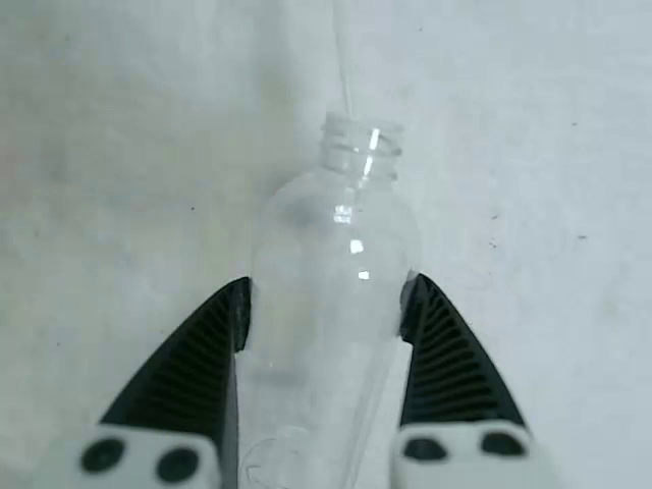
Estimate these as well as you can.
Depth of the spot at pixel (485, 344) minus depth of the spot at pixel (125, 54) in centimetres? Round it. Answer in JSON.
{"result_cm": 4}
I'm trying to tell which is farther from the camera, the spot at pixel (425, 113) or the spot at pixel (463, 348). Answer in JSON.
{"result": "spot at pixel (425, 113)"}
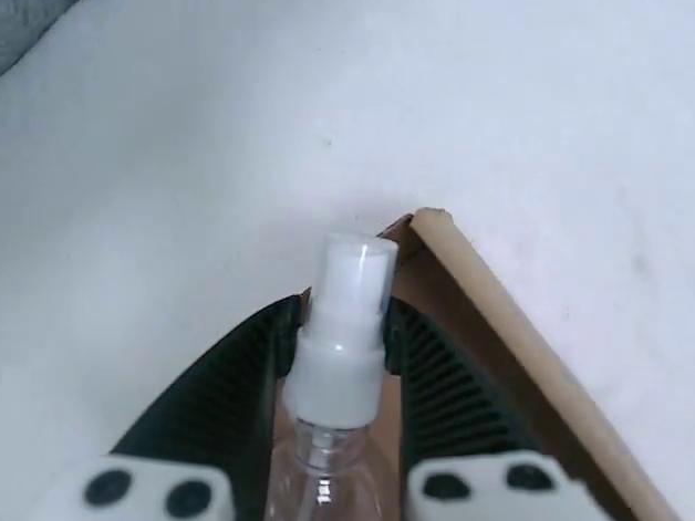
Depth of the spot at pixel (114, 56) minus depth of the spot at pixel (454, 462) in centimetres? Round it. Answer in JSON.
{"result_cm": 16}
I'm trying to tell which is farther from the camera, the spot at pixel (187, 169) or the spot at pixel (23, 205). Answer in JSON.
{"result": "spot at pixel (23, 205)"}
